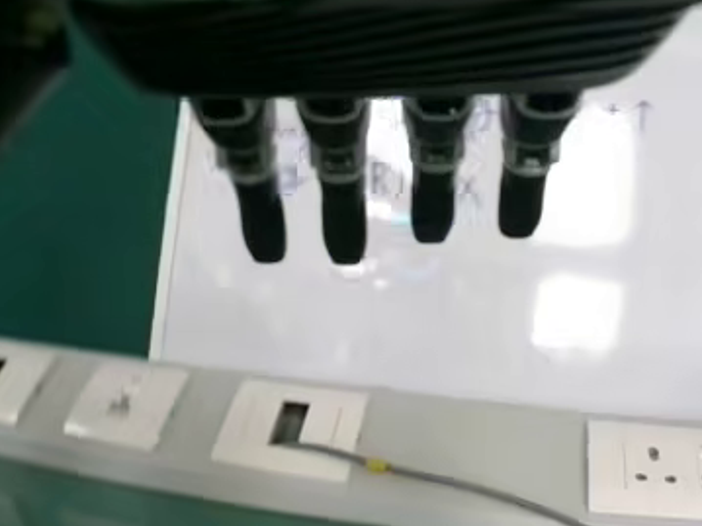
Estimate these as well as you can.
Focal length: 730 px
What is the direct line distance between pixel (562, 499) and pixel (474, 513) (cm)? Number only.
6.5

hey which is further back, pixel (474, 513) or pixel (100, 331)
pixel (100, 331)

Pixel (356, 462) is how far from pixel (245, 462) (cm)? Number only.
7.8

